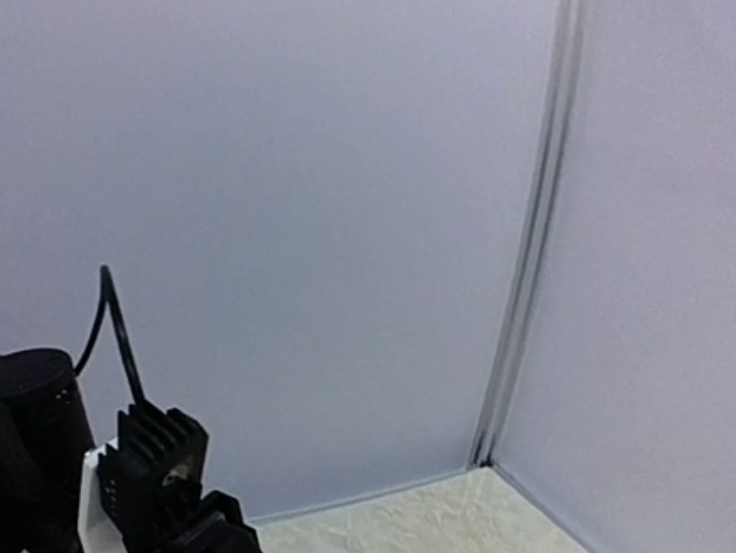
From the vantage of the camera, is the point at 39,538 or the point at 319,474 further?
the point at 319,474

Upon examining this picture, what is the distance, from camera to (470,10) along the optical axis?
2.156ft

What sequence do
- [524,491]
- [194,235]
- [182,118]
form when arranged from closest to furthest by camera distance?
[182,118], [194,235], [524,491]

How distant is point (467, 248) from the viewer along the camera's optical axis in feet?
2.53

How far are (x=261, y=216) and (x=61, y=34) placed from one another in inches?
11.12

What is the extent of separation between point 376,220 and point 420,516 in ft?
1.31

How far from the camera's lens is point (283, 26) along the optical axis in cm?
55.3

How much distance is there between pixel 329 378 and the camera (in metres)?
0.72

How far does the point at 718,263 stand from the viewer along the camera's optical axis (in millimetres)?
567

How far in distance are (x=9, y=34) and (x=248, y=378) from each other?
17.98 inches

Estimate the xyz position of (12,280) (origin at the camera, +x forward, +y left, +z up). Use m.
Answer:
(0.489, 0.348, -0.001)

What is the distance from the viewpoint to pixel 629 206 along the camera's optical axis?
67.5 centimetres

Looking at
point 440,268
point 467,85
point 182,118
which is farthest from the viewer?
point 440,268

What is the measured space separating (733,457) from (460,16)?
611 mm

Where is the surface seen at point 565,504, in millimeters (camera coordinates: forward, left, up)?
(762, -291, -330)

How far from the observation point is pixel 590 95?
71.8 cm

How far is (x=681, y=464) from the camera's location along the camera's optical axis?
1.967ft

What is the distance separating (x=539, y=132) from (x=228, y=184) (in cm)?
44.8

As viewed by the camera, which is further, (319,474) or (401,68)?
(319,474)

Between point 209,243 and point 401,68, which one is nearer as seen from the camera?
point 209,243

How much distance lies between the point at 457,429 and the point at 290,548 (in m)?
0.34

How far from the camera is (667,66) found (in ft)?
1.99

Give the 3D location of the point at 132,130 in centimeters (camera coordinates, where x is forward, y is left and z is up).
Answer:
(51.0, 22.5, 14.2)
